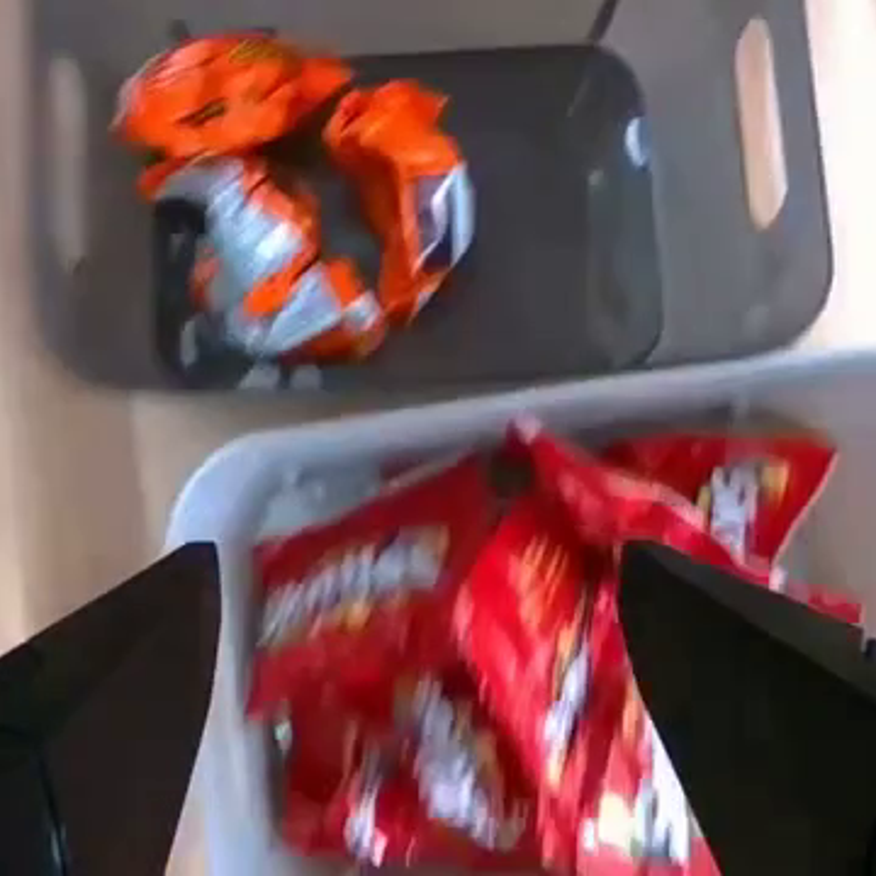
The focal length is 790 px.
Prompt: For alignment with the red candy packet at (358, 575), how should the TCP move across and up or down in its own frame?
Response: Left: 1.0 cm, then down: 5.8 cm

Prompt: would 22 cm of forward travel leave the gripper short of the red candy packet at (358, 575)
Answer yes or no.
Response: No

